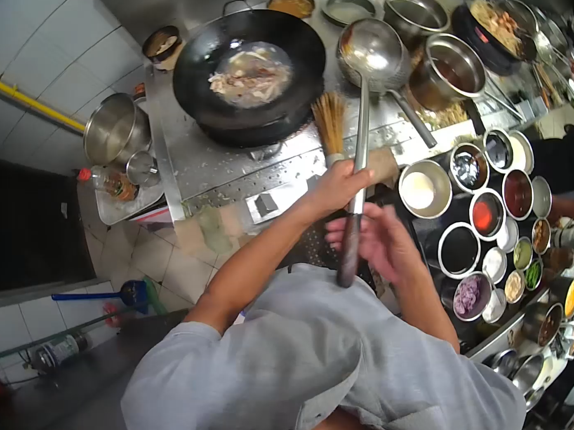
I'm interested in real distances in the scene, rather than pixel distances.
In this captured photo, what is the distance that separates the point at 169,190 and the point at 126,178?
177 mm

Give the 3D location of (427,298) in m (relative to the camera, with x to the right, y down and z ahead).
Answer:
(0.228, 0.143, 0.356)

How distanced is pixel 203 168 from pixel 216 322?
56.8 centimetres

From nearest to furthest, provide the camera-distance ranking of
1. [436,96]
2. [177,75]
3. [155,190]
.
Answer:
[177,75]
[436,96]
[155,190]

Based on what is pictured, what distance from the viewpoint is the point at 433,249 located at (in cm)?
68.4

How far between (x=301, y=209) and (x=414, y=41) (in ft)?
2.46

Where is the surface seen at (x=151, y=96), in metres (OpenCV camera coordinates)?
(-0.521, -0.436, 0.781)

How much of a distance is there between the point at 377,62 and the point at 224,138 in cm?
52.7

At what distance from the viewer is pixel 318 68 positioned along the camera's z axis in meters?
0.60

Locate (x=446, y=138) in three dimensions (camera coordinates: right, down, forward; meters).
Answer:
(0.539, -0.254, 0.706)

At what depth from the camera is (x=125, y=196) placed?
0.75m

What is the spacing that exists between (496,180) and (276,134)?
72.5cm

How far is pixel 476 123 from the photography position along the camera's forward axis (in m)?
0.68

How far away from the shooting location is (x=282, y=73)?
0.68 m

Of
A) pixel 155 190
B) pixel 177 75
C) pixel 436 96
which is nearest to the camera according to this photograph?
pixel 177 75

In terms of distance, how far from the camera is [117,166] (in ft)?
2.31

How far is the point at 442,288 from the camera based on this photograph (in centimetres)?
68.8

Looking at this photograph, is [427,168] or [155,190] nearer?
[427,168]

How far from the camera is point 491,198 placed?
0.60 m

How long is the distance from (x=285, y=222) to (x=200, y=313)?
0.641 ft

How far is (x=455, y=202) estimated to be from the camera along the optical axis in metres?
0.72

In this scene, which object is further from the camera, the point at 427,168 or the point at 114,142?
the point at 114,142
